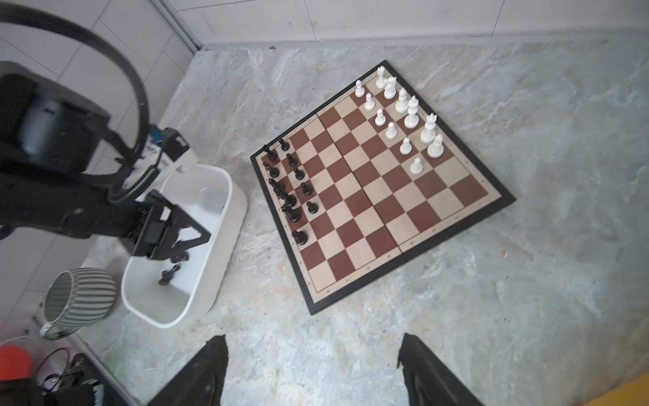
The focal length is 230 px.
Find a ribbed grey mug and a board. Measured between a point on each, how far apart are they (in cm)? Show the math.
Ribbed grey mug: pixel (82, 292), depth ≈ 41.3 cm
Board: pixel (388, 212), depth ≈ 31.8 cm
Gap across the image ≈ 54.2 cm
Depth gap = 41.3 - 31.8 = 9.5 cm
Straight-line distance = sqrt(gap across the image^2 + depth gap^2) = sqrt(54.2^2 + 9.5^2) = 55.0 cm
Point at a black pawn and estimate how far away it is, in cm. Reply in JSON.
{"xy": [301, 235], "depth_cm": 34.0}
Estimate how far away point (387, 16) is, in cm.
41.7
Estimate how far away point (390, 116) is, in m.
0.36
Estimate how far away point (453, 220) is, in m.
0.29
